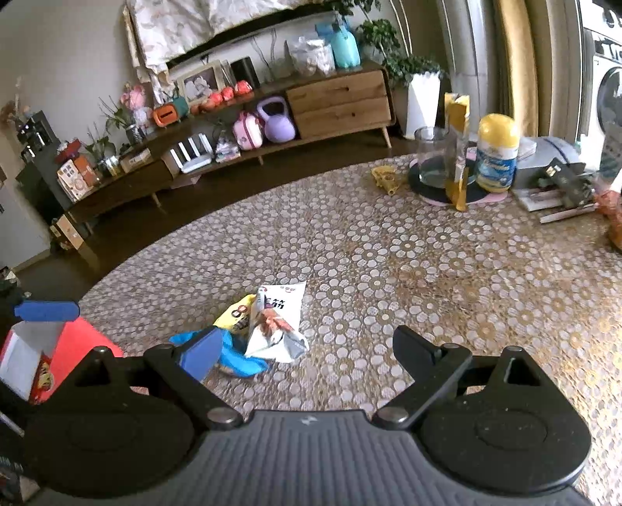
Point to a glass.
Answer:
[431, 155]

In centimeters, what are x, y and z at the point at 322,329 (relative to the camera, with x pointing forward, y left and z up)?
(30.3, -1.5, -7.3)

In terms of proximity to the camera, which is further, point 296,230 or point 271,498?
point 296,230

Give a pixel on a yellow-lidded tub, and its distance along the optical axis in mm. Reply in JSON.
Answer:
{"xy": [497, 153], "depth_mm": 312}

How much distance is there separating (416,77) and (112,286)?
1503mm

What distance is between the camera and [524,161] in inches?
13.02

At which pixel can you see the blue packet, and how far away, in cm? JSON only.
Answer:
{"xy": [240, 362], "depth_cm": 23.9}

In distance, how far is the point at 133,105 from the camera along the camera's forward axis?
1.490m

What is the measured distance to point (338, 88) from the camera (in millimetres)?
1275

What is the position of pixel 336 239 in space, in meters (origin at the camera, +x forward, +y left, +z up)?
(0.392, -0.039, 0.028)

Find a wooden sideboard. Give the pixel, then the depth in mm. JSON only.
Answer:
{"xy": [338, 101], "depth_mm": 1326}

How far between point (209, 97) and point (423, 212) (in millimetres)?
1528

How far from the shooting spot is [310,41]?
3.812 ft

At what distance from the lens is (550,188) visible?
31.7 cm

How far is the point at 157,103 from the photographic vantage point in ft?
4.794

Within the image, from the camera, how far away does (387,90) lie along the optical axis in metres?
1.266

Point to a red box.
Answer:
(43, 358)

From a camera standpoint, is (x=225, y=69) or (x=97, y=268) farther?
(x=97, y=268)

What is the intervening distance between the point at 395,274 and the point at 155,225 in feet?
5.763

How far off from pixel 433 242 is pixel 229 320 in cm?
25.5

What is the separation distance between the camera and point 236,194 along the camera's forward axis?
5.234 feet

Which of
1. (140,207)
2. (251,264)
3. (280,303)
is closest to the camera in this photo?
(280,303)

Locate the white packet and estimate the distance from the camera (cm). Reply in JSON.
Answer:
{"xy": [278, 325], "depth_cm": 25.5}
